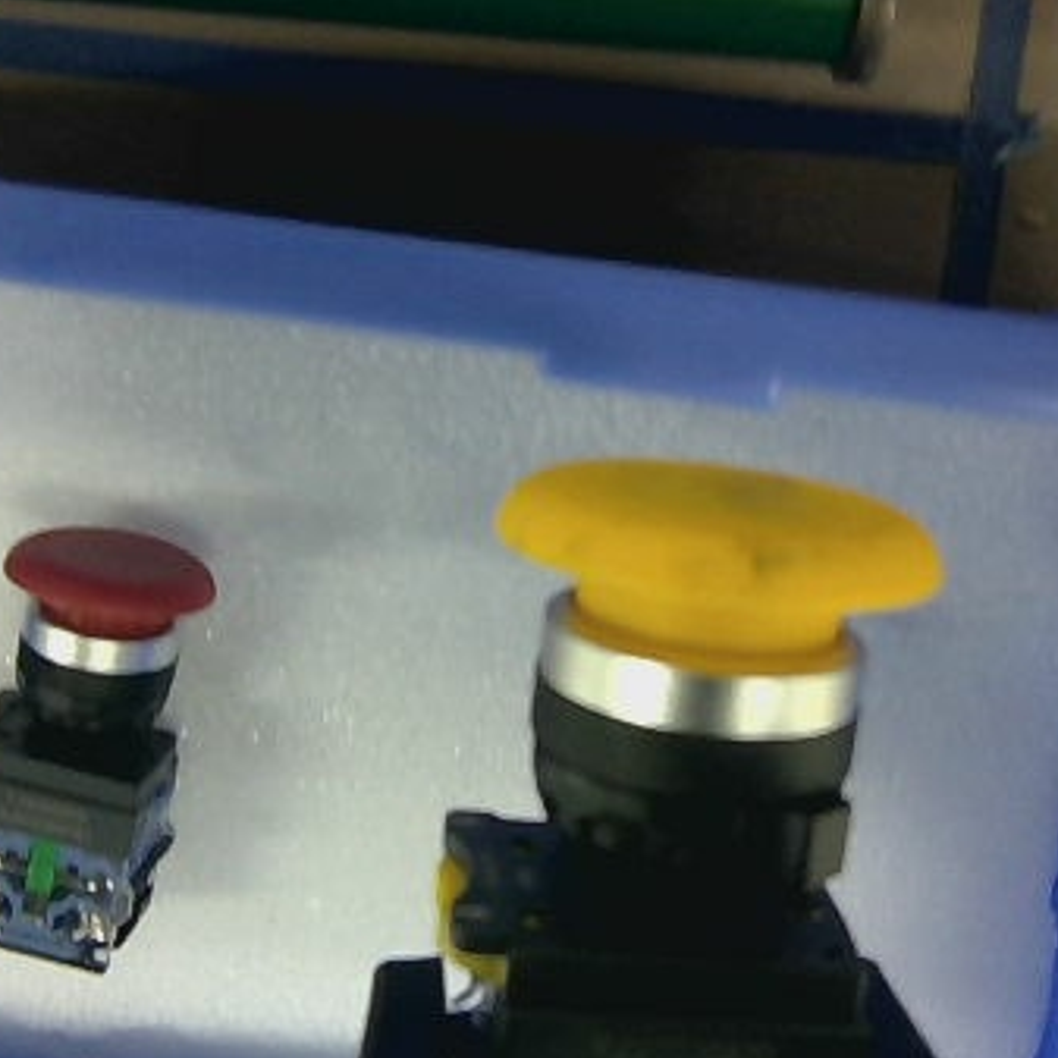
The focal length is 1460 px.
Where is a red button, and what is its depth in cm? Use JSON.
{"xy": [117, 585], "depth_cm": 26.8}
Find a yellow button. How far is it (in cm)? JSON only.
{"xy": [698, 560], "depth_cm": 12.4}
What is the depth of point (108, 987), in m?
0.311
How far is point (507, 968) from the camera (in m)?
0.123
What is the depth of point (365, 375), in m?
0.286
